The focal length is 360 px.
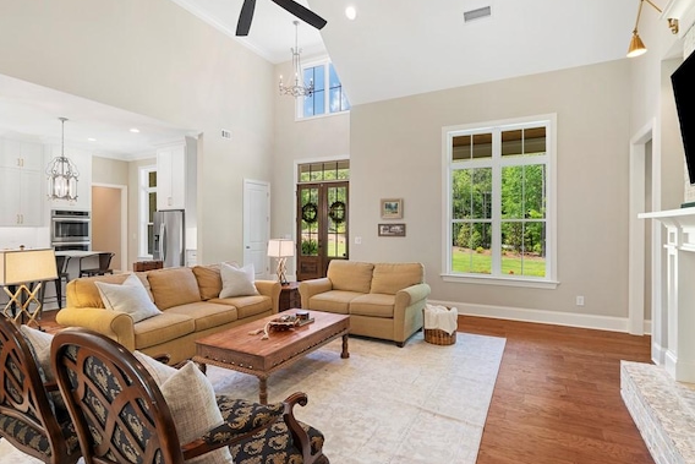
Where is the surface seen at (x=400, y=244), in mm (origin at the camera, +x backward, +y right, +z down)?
(-5963, 893, 200)

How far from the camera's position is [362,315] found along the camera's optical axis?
4134mm

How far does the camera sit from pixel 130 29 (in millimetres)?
5053

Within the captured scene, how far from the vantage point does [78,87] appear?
4558mm

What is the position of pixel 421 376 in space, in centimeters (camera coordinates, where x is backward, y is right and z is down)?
(-319, 66, 128)

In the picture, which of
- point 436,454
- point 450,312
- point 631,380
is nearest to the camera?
point 436,454

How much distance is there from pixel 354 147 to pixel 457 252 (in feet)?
8.35

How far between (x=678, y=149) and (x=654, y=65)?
3.41 feet

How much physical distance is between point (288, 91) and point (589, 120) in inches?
183

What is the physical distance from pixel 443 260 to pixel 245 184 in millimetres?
4249

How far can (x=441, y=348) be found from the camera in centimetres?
393

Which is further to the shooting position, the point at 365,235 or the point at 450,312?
the point at 365,235

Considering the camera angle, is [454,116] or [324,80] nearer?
[454,116]

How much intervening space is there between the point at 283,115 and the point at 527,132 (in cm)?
516

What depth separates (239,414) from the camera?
1342 mm

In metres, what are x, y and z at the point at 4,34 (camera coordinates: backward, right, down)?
(-3.91, -3.71, -2.14)

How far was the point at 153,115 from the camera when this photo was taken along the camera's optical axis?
215 inches

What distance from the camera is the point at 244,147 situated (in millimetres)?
7341

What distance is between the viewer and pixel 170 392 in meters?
1.16

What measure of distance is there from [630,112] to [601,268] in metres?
2.01

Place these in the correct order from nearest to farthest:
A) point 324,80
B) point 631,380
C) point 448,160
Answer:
point 631,380 → point 448,160 → point 324,80

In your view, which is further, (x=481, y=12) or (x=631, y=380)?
(x=481, y=12)

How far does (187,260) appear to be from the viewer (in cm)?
667
